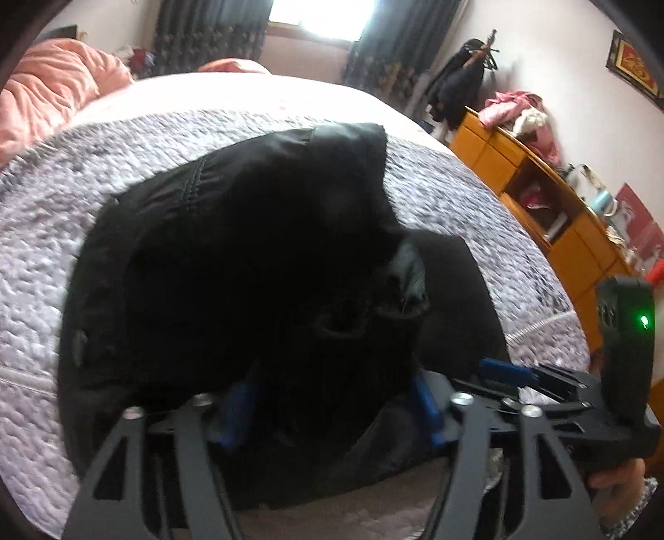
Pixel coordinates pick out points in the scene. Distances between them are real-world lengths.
Query: How far is it from the spot at x=292, y=66 over to the spot at x=383, y=75? Roughly is fine.
Result: About 1.3m, straight-line.
Query: How far is it from the spot at x=517, y=254 over to the spot at x=424, y=119? Roughly is fine.
Result: About 3.5m, straight-line.
Query: How far is it from the spot at x=375, y=74 over to the spot at x=450, y=198? Roughly is fine.
Result: About 3.5m, straight-line.
Query: How far back from the lens is the spot at x=383, y=75? Roughly is fine.
Result: 2.6m from the camera.
Query: The spot at x=292, y=66: how much farther than the spot at x=450, y=198? Roughly is fine.
Result: Close to 1.8m.
